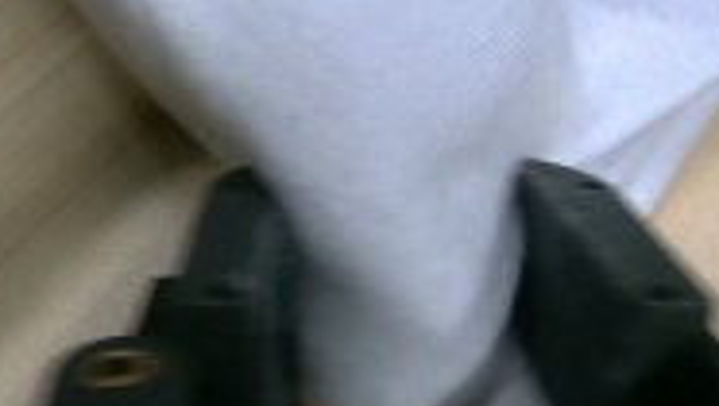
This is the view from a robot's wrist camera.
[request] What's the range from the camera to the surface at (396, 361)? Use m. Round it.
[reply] Roughly 0.08 m.
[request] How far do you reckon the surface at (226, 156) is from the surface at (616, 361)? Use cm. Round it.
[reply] ~4 cm
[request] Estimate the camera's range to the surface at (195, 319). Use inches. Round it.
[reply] 3 in.
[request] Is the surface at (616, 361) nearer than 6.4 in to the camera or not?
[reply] Yes
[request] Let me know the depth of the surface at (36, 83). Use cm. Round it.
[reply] Looks like 12 cm.
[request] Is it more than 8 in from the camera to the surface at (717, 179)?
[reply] No
